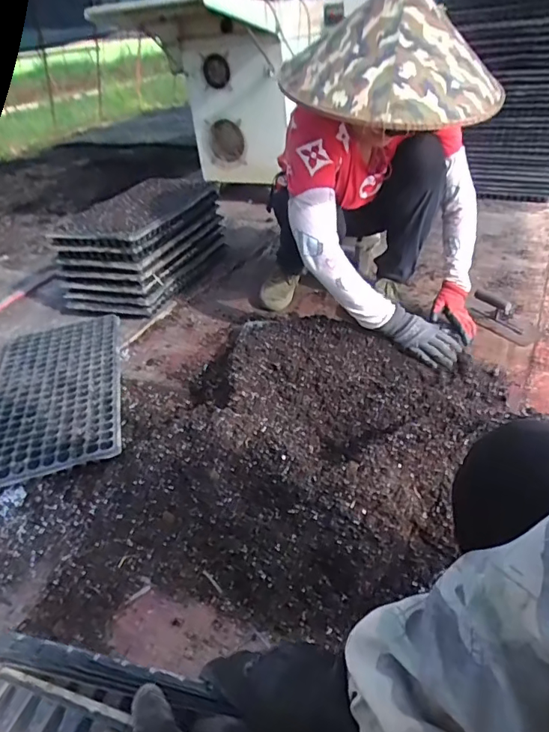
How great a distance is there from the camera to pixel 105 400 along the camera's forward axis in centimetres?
101.9

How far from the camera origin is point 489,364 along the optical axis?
3.595 ft

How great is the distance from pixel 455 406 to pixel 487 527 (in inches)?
22.46

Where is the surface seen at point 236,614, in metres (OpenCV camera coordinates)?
(-0.053, 0.347, 0.692)

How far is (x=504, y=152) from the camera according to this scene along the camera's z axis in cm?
208.6

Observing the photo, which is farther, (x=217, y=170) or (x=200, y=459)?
(x=217, y=170)

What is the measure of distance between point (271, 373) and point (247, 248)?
3.383 feet

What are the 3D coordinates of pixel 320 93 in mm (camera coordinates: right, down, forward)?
(80, -468, 825)

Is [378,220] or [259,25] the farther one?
[259,25]

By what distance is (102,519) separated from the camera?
0.829m

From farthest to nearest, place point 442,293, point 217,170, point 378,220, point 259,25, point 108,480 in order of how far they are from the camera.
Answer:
point 217,170 → point 259,25 → point 378,220 → point 442,293 → point 108,480

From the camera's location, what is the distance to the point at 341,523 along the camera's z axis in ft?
2.413

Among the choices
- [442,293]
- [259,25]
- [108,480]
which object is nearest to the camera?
[108,480]

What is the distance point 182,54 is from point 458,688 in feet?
7.836

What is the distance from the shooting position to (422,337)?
1.038m

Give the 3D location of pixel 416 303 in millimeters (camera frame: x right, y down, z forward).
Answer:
(394, -174, 1345)

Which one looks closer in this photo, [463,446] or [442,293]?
[463,446]

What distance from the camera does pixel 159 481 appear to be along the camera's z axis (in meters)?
0.831

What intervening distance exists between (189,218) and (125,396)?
640 mm

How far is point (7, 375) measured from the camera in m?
1.151

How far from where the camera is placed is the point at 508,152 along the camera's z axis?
2088 millimetres

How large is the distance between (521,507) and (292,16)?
7.802 ft

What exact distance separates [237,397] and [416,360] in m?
0.391
